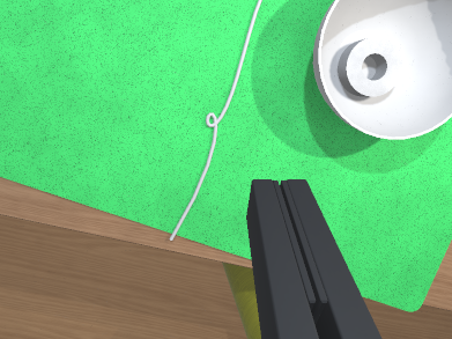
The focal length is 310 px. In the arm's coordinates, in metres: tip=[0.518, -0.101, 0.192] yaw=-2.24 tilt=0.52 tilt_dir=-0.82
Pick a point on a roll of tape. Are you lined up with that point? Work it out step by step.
Roll of tape: at (383, 63)
Where the gripper would land: (193, 122)
Offset right in the picture: about 0.231 m
Offset up in the picture: about 0.073 m
Picture right, in the arm's axes = (cos(yaw), sin(yaw)) = (cos(-2.24), sin(-2.24)) = (-0.620, -0.784)
Picture up, in the arm's axes = (-sin(yaw), cos(yaw)) = (0.784, -0.620)
Move = offset right * picture right + offset up * picture up = 0.231 * (-0.620, -0.784) + 0.073 * (0.784, -0.620) = (-0.086, -0.226) m
New position = tip + move = (0.518, -0.101) + (-0.086, -0.226) = (0.432, -0.327) m
Distance to move = sqrt((-0.086)^2 + (-0.226)^2) = 0.242 m
Lined up (within 0.02 m)? 0.242 >= 0.02, so no
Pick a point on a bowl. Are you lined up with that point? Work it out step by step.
Bowl: at (422, 38)
Where the gripper would land: (193, 122)
Offset right in the picture: about 0.280 m
Offset up in the picture: about 0.103 m
Picture right, in the arm's axes = (cos(yaw), sin(yaw)) = (cos(-2.24), sin(-2.24)) = (-0.620, -0.784)
Picture up, in the arm's axes = (-sin(yaw), cos(yaw)) = (0.784, -0.620)
Move = offset right * picture right + offset up * picture up = 0.280 * (-0.620, -0.784) + 0.103 * (0.784, -0.620) = (-0.093, -0.283) m
New position = tip + move = (0.518, -0.101) + (-0.093, -0.283) = (0.425, -0.384) m
Distance to move = sqrt((-0.093)^2 + (-0.283)^2) = 0.298 m
Lined up (within 0.02 m)? 0.298 >= 0.02, so no
